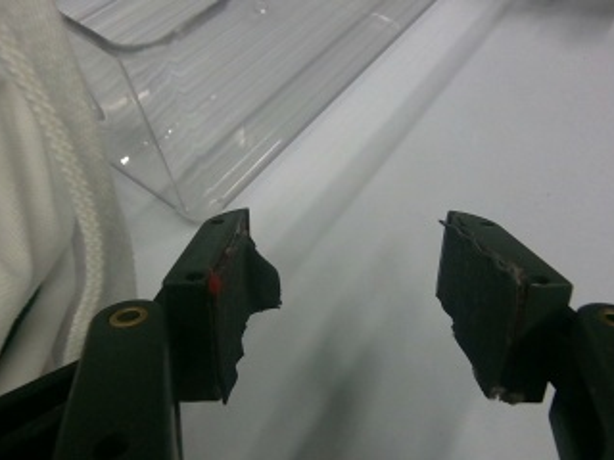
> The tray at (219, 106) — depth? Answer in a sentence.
I'd say 20.0 centimeters.
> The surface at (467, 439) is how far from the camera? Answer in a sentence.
That's 12.6 centimeters.
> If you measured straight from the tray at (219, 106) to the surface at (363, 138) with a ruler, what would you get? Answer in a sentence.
It's about 7.1 centimeters.
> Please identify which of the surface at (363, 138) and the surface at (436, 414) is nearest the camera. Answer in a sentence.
The surface at (436, 414) is closer to the camera.
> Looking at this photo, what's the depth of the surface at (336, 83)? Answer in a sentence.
It's 20.8 centimeters away.
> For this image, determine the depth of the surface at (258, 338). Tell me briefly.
Close to 14.2 centimeters.
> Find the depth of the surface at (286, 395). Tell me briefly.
Close to 13.3 centimeters.
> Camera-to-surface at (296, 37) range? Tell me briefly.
Somewhere near 22.8 centimeters.
